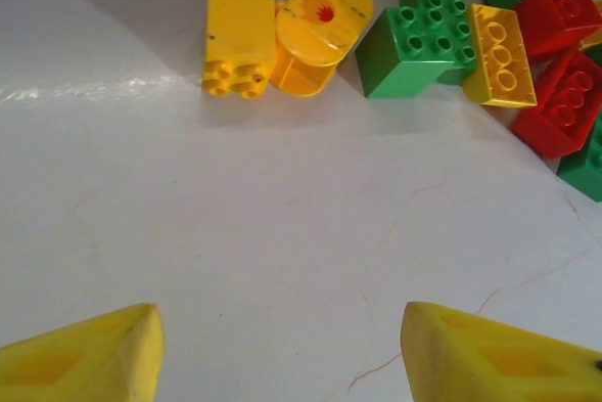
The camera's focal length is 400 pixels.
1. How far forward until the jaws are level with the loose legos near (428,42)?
roughly 0.146 m
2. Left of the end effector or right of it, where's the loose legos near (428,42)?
right
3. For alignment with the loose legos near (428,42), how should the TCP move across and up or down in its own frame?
0.076 m right / 0.044 m up
